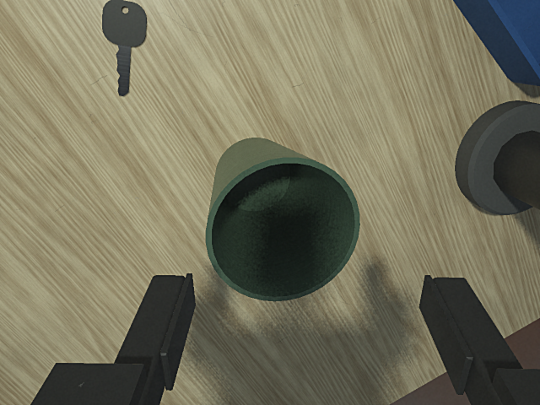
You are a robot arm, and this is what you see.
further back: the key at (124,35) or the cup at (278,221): The cup
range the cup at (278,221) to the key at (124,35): 0.155 m
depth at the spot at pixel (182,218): 0.316 m
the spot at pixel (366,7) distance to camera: 0.287 m
